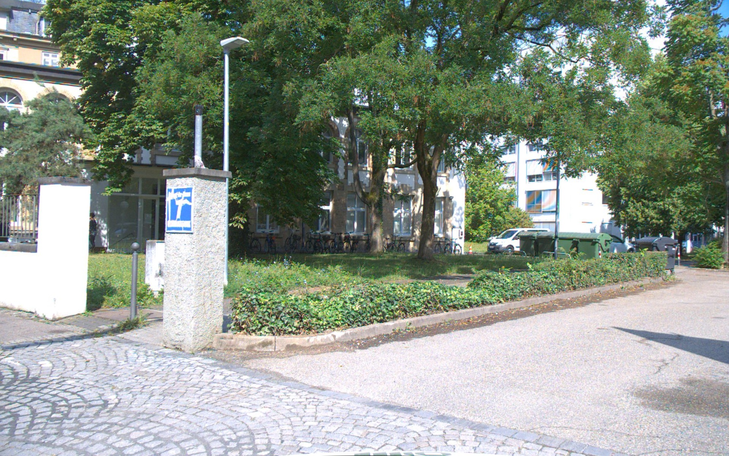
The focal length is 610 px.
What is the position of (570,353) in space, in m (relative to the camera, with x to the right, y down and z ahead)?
(2.42, 1.49, 7.41)

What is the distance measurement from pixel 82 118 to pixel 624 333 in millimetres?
19362

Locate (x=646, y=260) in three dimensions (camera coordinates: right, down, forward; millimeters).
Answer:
(8704, 1080, 19375)

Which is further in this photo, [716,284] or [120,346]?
[716,284]

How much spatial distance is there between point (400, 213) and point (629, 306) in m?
23.7

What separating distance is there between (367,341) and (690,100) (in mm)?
24154

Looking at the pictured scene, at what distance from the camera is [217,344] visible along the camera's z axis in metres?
7.10

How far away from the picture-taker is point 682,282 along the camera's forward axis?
2015cm

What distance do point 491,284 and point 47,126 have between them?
16.7m

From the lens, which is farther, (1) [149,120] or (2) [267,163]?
(1) [149,120]

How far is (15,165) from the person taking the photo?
2084 cm

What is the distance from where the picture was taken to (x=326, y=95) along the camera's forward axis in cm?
1280

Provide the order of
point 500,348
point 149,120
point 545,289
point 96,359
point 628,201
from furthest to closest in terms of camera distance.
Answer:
point 628,201 → point 149,120 → point 545,289 → point 500,348 → point 96,359

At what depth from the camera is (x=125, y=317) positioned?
8.51 meters

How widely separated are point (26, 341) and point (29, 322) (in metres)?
1.24

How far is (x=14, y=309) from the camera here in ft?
30.2

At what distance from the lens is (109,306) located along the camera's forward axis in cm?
939

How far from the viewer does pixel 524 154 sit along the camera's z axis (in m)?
65.2

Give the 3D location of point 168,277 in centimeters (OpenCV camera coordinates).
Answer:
(-360, 90, 1092)

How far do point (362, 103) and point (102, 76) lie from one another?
516 inches

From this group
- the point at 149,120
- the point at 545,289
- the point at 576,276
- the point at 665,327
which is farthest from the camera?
the point at 149,120

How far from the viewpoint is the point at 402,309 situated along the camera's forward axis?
8.92 metres

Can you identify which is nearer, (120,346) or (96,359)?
(96,359)
